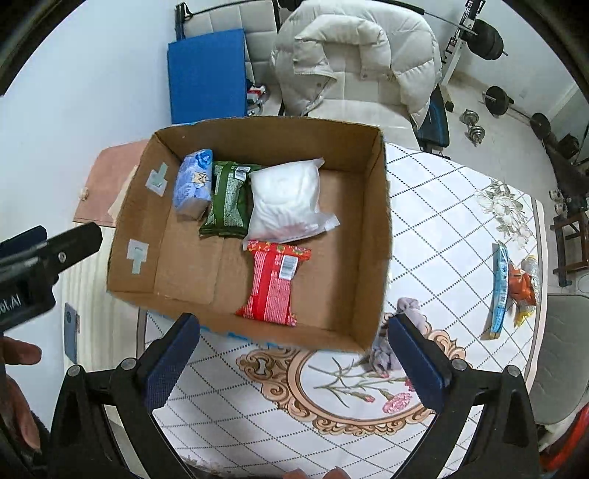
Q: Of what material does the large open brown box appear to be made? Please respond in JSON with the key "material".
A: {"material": "cardboard"}
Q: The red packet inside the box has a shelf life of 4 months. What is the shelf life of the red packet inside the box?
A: 4 months
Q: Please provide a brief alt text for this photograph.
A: Open box holding several packets, viewed from above
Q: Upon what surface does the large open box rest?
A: A table with a patterned tablecloth
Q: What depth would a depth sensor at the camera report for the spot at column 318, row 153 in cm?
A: 30.1 centimeters.
